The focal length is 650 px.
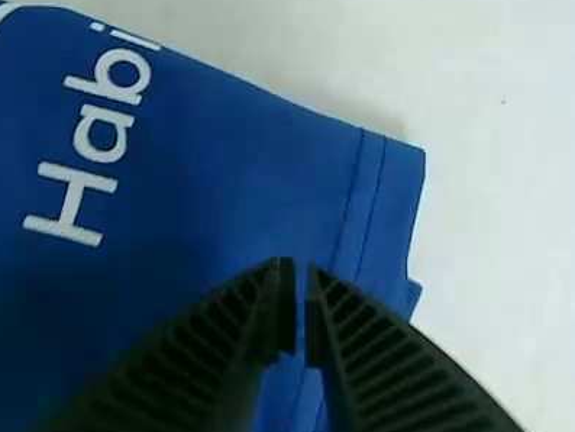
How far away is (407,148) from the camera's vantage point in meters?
0.168

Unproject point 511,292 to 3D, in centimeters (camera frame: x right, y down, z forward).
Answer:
(6.3, 2.2, 18.2)

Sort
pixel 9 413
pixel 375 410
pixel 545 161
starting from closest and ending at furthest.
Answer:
pixel 375 410, pixel 9 413, pixel 545 161

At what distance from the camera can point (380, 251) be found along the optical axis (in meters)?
0.164

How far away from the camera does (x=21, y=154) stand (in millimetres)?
157

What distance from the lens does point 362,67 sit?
0.603 feet

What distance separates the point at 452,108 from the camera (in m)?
0.183

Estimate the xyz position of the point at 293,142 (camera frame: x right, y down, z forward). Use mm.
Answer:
(1, -18, 161)

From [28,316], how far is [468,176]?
11.9 centimetres

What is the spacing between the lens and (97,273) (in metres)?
0.156

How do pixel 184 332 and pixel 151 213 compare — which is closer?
pixel 184 332

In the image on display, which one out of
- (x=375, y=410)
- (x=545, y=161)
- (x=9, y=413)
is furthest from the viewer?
(x=545, y=161)

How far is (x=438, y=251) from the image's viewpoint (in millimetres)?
183

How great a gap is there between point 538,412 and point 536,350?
17mm

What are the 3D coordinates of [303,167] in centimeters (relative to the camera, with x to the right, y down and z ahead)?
(0.4, -1.2, 16.0)

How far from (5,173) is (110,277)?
0.034 meters

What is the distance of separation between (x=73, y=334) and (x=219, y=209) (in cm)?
4.3

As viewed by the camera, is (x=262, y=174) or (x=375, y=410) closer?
(x=375, y=410)

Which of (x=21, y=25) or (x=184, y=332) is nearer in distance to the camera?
(x=184, y=332)

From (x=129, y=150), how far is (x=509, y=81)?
0.106 metres

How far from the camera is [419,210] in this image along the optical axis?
183 mm

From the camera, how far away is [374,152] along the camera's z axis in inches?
6.45

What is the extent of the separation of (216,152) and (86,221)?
0.112 feet
